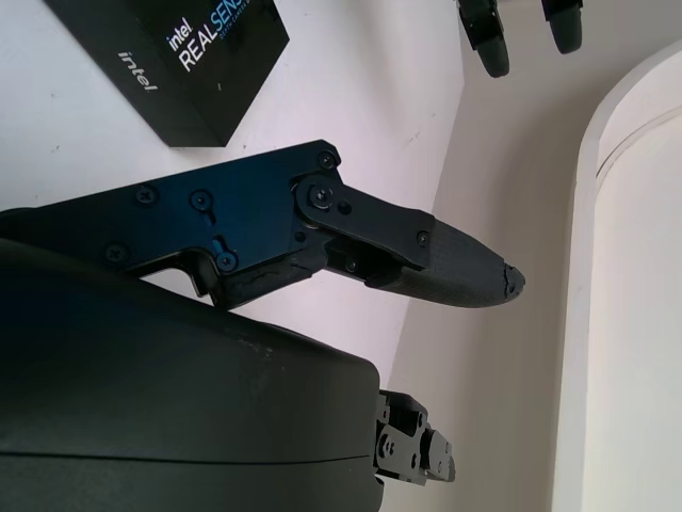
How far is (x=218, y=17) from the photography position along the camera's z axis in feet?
0.661

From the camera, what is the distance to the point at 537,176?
93.3 cm

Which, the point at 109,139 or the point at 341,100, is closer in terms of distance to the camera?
the point at 109,139

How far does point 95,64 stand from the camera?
0.189m

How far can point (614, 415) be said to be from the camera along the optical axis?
0.688m

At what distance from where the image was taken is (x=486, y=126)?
1.018 m

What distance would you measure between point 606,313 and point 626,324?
3.6 cm

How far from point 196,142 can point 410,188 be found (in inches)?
18.70

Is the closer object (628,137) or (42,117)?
(42,117)

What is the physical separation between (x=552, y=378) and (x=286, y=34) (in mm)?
718

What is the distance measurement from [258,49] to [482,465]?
72.1 centimetres

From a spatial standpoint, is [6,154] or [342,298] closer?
[6,154]

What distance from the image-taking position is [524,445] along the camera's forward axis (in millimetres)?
702

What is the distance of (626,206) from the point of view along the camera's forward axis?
85.2 cm

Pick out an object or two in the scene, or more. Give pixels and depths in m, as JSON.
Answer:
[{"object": "box", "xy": [182, 59], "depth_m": 0.186}]

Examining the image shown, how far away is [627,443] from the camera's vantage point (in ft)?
2.177

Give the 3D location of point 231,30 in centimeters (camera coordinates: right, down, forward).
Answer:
(-6.0, -11.5, 21.0)

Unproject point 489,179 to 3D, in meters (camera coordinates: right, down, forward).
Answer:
(0.322, -0.179, 0.966)
